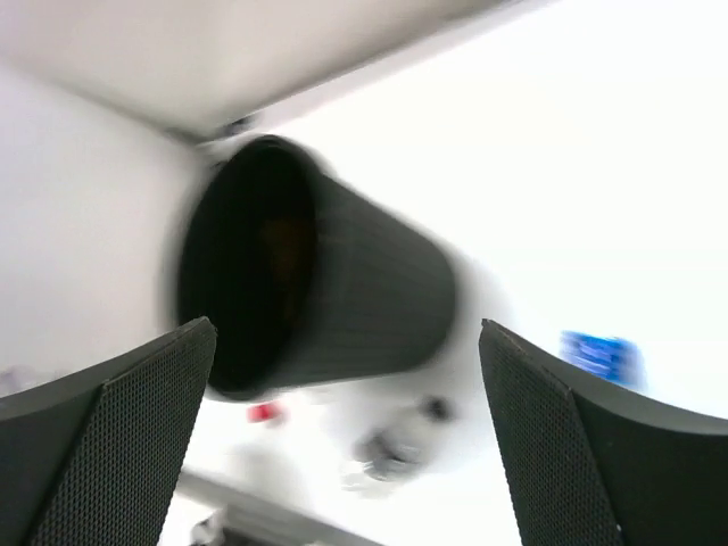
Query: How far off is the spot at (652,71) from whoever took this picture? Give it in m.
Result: 0.448m
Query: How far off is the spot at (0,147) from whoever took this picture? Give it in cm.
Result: 72.5cm
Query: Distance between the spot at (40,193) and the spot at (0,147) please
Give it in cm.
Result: 8.7cm
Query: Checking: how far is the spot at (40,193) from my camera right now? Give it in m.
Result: 0.765m
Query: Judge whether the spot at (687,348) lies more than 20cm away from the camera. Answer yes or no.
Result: yes
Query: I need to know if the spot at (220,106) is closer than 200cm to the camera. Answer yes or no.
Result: yes
